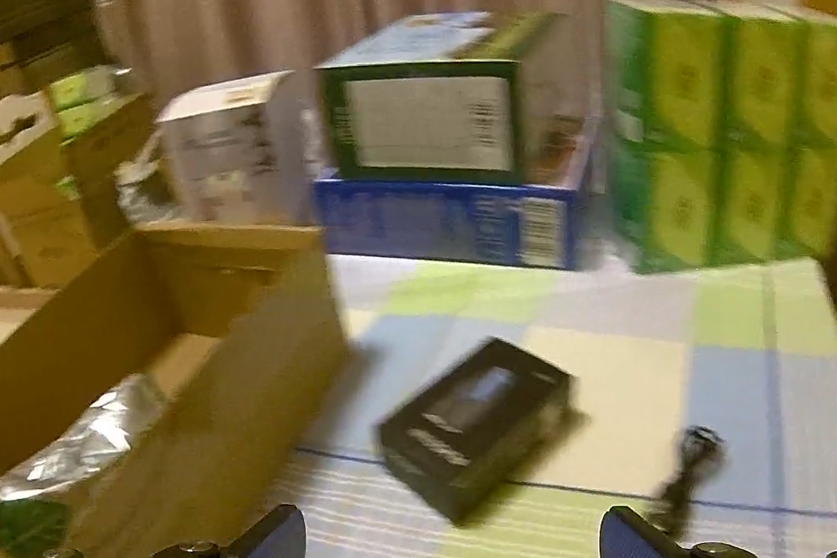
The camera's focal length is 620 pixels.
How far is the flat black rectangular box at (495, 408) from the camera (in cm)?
44.2
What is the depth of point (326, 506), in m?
0.43
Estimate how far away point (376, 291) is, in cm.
62.0
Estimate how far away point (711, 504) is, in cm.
39.2
